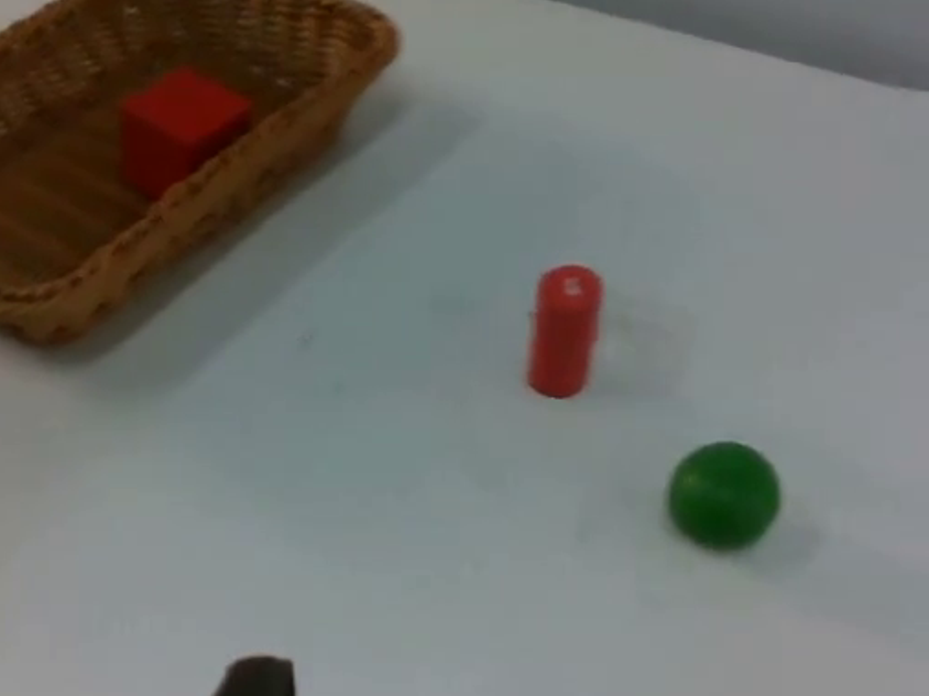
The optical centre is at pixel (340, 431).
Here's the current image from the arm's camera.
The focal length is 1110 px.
From the gripper camera's point of view, where exactly is the cylinder? Please answer with x, y, z in cm using the axes x right, y down, z forward. -> (9.8, -3.7, 50.0)
Determine the vector, in cm, from the camera's origin to the ball, with components along x right, y down, z forward. -> (15.1, 2.3, 44.3)
